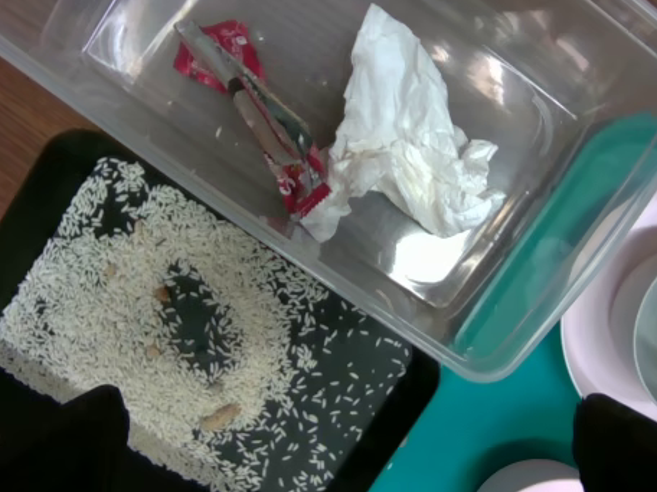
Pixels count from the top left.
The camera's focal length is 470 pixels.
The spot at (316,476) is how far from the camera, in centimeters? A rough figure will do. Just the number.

33

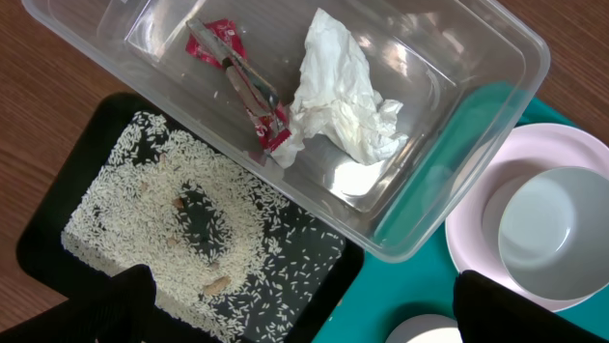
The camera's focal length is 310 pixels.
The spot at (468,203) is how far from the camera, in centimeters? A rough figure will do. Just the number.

31

